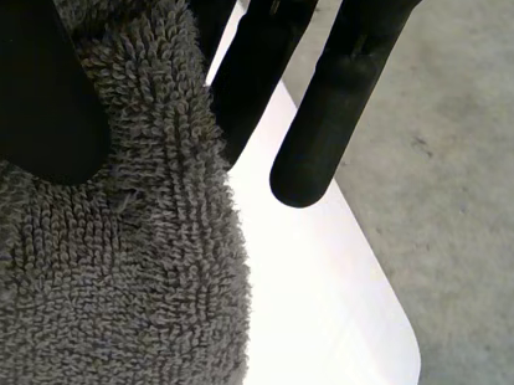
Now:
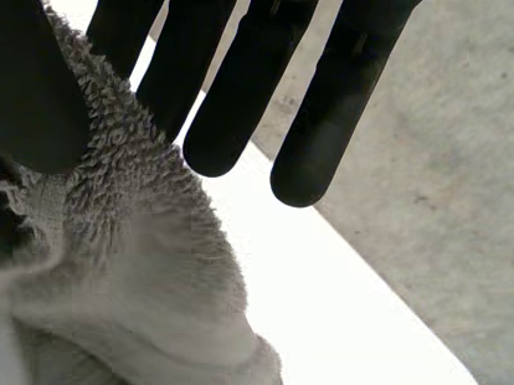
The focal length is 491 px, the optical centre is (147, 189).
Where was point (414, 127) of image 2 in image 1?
[436, 62]
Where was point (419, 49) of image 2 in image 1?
out of view
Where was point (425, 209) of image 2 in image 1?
[420, 154]
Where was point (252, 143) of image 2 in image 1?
hidden
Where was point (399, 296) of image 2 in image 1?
[366, 239]
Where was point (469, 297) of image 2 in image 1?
[437, 255]
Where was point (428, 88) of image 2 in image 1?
[465, 21]
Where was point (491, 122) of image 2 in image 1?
out of view
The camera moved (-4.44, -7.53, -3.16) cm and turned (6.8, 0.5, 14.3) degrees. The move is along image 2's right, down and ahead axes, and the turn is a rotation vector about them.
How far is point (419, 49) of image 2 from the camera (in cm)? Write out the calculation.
Match in image 1: out of view, so can't triangulate
Depth by eye: about 56.9 cm
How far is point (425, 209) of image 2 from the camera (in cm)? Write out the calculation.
Match in image 1: (420, 154)
Lens distortion: small
With the camera's turn undone = (420, 154) rotated by (-6.8, -0.5, -14.3) degrees = (402, 147)
Disparity in y = 147 - 209 = -62 px
Pixels from centre = 147 - 189 = -42 px
Depth = (focal length * move down - pixels from centre * move ahead) / disparity = (491 * (-7.53) - (-42) * (-3.16)) / (-62) = (-3697.23 - 132.72) / (-62) = -3829.95 / (-62) = 61.8 cm
